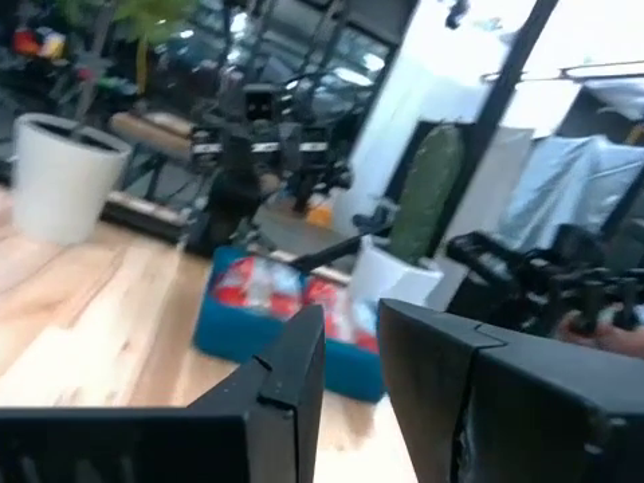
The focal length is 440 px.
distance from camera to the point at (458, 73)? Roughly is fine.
It's 162 inches away.
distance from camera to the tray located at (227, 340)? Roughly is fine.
It's 18 inches away.
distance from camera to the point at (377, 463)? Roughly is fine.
It's 16 inches away.
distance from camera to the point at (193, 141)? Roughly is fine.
It's 22 inches away.
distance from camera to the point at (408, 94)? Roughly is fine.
It's 160 inches away.
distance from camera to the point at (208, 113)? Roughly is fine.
It's 22 inches away.
